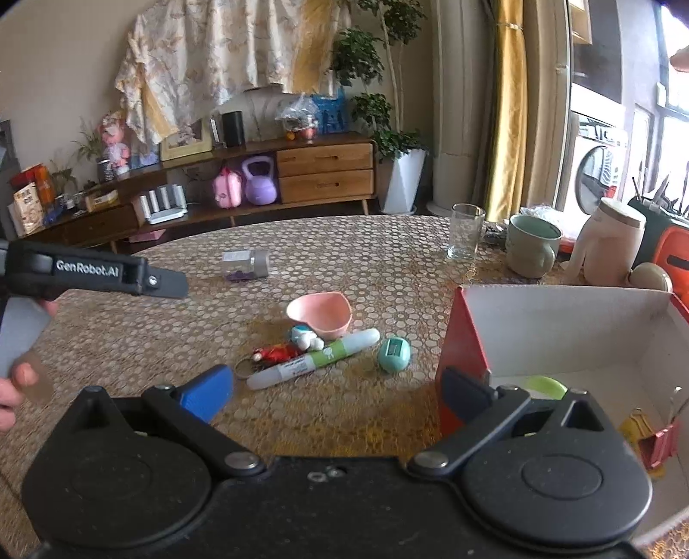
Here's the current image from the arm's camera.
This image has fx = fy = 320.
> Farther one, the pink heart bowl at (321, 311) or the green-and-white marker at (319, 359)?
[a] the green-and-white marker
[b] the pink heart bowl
b
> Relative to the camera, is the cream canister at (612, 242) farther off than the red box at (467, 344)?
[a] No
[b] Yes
b
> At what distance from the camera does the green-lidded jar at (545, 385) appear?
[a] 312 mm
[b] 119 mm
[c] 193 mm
c
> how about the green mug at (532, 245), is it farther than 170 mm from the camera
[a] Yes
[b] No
a
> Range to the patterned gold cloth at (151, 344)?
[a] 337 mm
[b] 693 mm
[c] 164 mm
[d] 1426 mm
a
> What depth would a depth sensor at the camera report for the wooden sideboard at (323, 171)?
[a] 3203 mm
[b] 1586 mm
b
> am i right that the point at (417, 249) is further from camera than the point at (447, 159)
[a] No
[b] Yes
a
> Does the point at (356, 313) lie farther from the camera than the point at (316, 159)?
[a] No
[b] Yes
a
